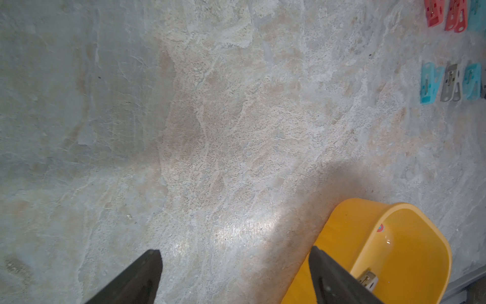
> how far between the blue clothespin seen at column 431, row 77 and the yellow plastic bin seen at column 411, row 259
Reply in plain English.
The real-world distance between the blue clothespin seen at column 431, row 77 and the yellow plastic bin seen at column 411, row 259 is approximately 0.266m.
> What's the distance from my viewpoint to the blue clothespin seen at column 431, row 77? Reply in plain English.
The depth at the blue clothespin seen at column 431, row 77 is 0.272m.
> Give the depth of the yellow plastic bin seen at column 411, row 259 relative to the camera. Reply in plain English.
The camera sees the yellow plastic bin seen at column 411, row 259 at a depth of 0.241m.
